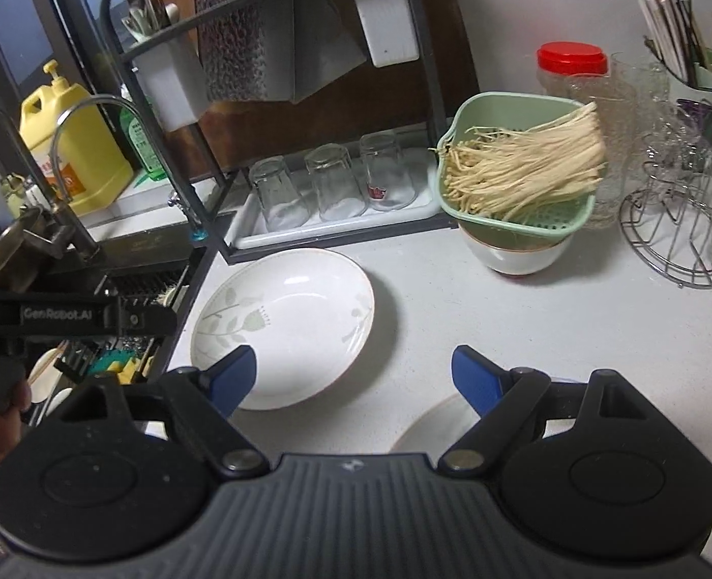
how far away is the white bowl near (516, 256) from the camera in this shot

289 millimeters.

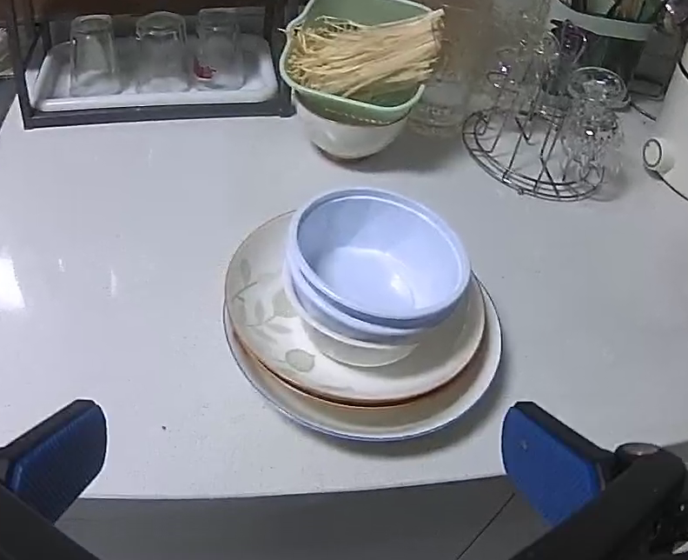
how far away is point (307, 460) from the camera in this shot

423 millimeters.

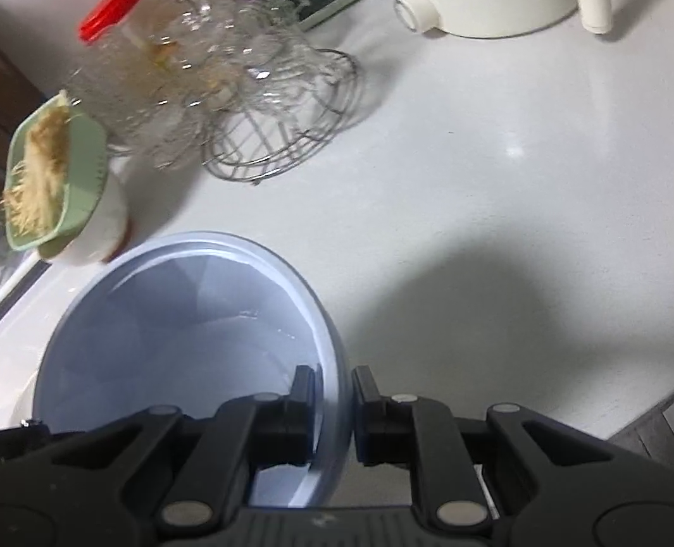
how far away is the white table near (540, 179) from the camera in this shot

274 millimeters.

